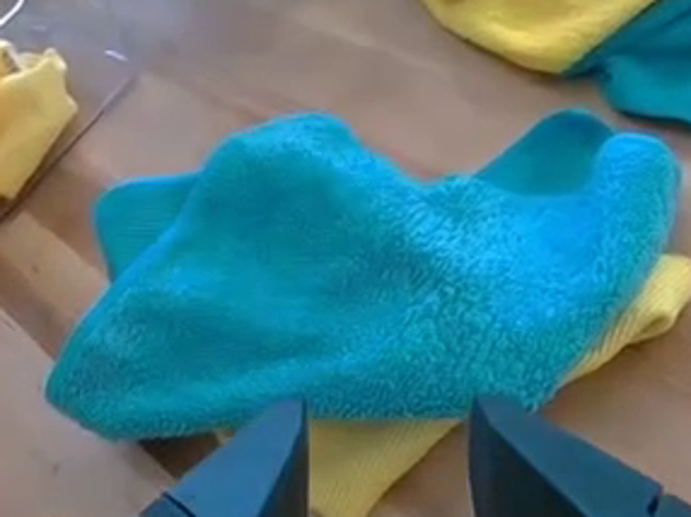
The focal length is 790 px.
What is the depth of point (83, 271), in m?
0.39
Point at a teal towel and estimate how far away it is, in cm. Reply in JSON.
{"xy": [370, 281], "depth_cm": 26.8}
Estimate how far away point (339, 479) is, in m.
0.27
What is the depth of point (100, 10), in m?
0.51
